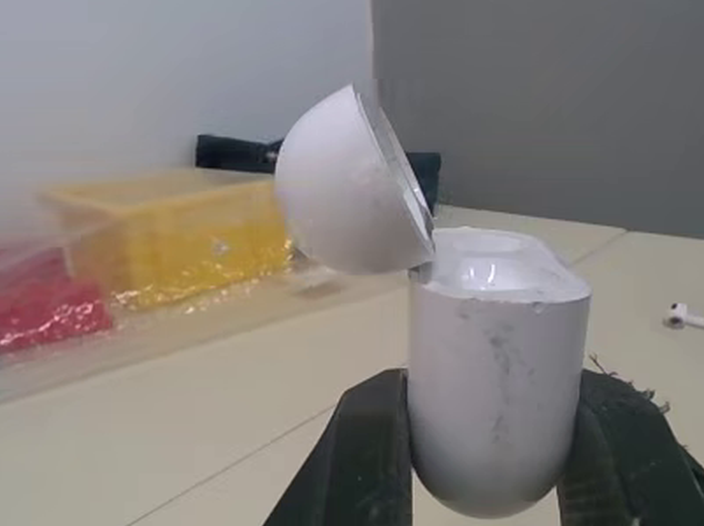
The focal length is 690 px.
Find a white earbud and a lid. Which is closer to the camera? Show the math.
White earbud: pixel (680, 318), depth: about 42.9 cm
Lid: pixel (348, 191), depth: about 7.3 cm
Comparison: 7.3 < 42.9
Closer to the camera: lid
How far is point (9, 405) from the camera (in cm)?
33.9
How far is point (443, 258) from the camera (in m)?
0.080
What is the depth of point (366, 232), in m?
0.075
